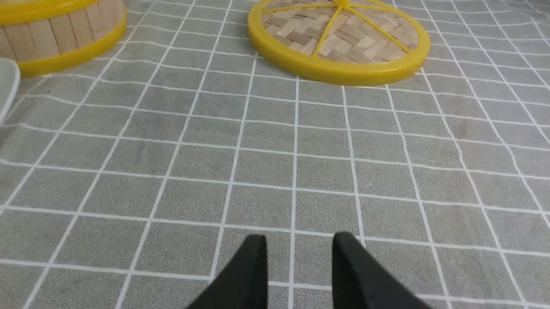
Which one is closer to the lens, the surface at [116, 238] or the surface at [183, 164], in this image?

the surface at [116, 238]

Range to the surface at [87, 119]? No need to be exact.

340 millimetres

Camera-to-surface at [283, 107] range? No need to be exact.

378 millimetres

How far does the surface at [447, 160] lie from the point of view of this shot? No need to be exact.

339 millimetres

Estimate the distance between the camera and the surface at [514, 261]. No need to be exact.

267 millimetres

